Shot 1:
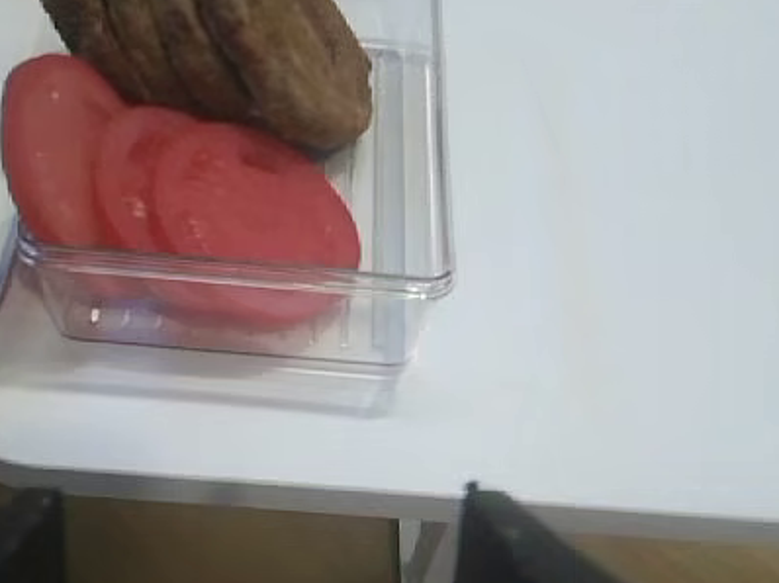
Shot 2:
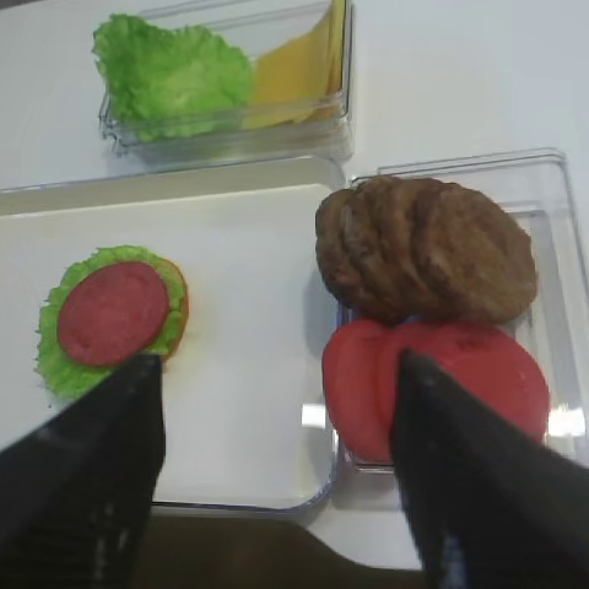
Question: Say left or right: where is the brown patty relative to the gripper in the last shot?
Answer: right

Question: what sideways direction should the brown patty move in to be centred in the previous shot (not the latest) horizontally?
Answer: right

